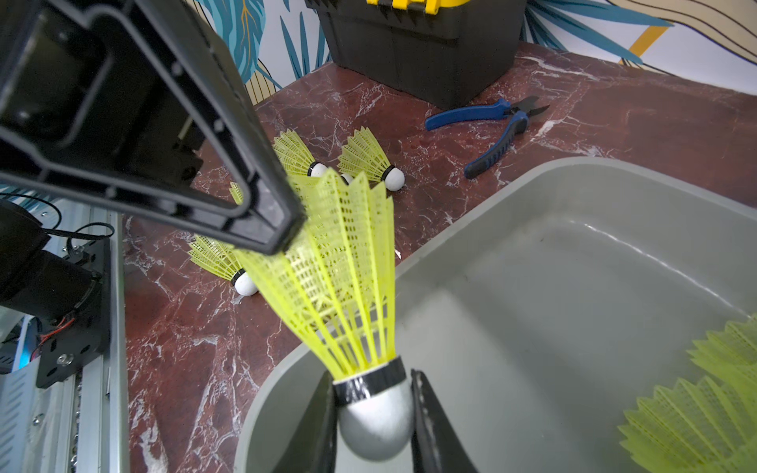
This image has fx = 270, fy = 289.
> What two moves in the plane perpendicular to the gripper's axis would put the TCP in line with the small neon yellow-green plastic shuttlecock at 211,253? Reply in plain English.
The in-plane displacement from the gripper axis to the small neon yellow-green plastic shuttlecock at 211,253 amounts to 0.175 m left and 0.058 m down.
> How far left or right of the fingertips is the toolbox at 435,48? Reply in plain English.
In the left-right direction, the toolbox at 435,48 is displaced from the claw by 0.076 m right.
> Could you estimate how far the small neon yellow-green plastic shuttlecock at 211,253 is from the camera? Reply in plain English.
The z-distance from the camera to the small neon yellow-green plastic shuttlecock at 211,253 is 0.285 m.
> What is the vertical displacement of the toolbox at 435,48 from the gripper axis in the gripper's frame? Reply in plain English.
In the gripper frame, the vertical correction needed to align with the toolbox at 435,48 is 0.133 m up.
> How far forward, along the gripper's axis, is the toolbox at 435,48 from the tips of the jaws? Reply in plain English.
The remaining forward travel before the fingers are even with the toolbox at 435,48 is 0.335 m.
